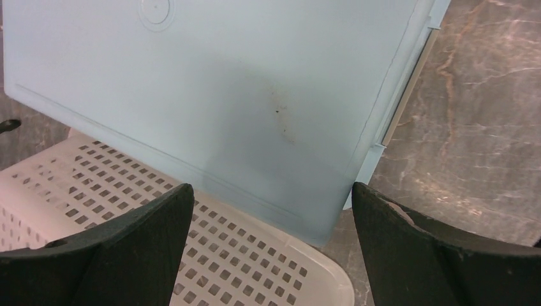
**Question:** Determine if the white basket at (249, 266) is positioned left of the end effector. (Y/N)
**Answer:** Y

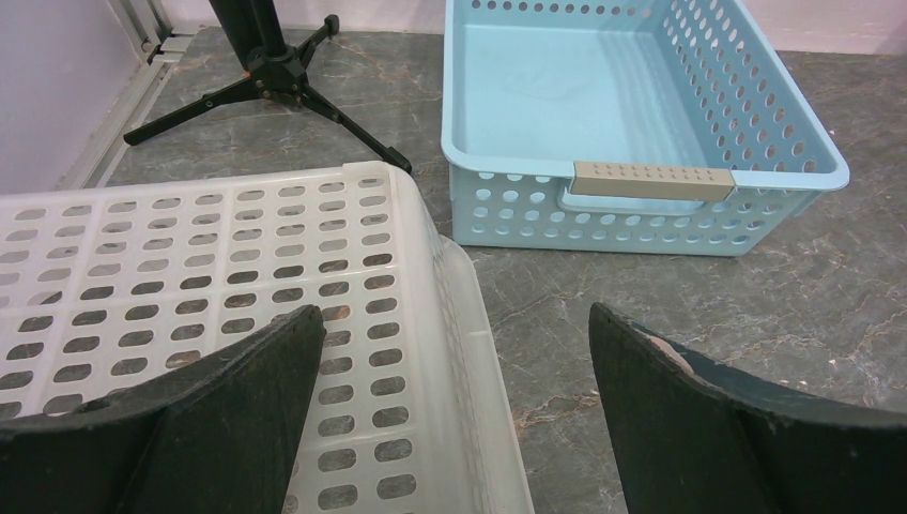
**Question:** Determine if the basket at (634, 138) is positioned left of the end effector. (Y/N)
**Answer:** N

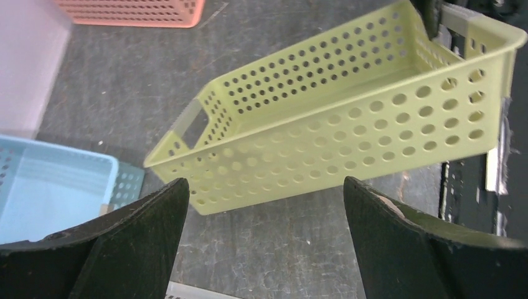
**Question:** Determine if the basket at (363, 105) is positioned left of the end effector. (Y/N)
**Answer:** N

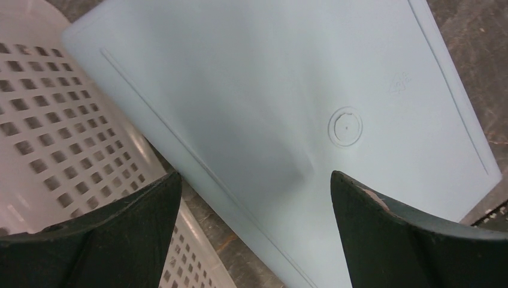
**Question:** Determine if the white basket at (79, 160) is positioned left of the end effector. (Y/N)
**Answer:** Y

